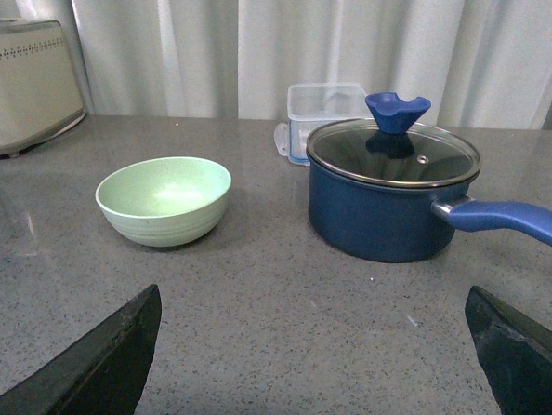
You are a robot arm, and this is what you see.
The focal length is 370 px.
The off-center distance of the green bowl located at (163, 202) from the gripper centerline is 13.9 cm left.
Counting only the direction the gripper points, the green bowl located at (163, 202) is ahead of the jaw tips by 29.7 cm.
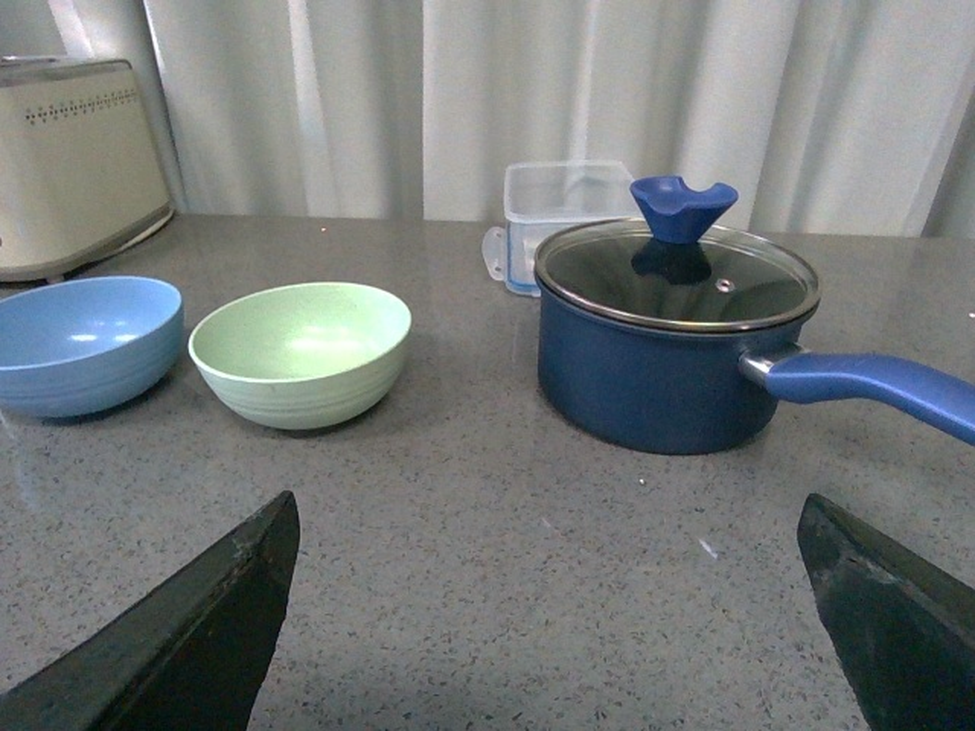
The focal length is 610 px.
The off-center distance of the green bowl located at (299, 357) from the gripper centerline is 14.1 cm left.
Counting only the direction the gripper points, the green bowl located at (299, 357) is ahead of the jaw tips by 29.7 cm.
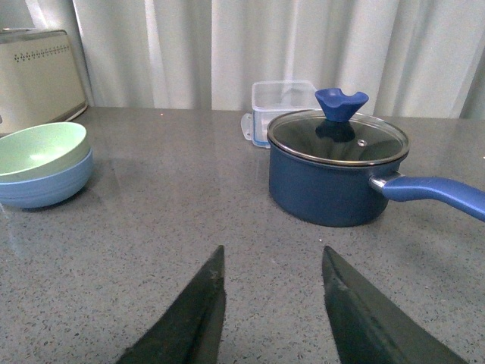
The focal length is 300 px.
The off-center distance of the blue bowl located at (44, 191) from the gripper centerline is 23.8 cm left.
Counting only the direction the gripper points, the blue bowl located at (44, 191) is ahead of the jaw tips by 22.0 cm.
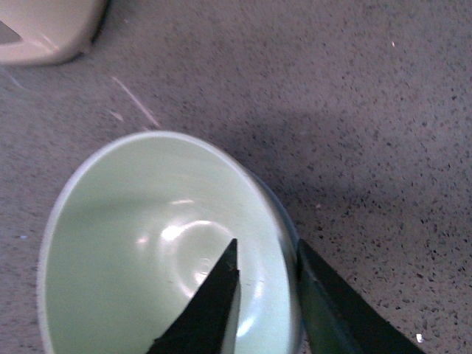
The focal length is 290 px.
The off-center distance of the green bowl located at (148, 214) from the gripper centerline is 5.6 cm left.
Counting only the direction the gripper points, the green bowl located at (148, 214) is ahead of the jaw tips by 5.5 cm.
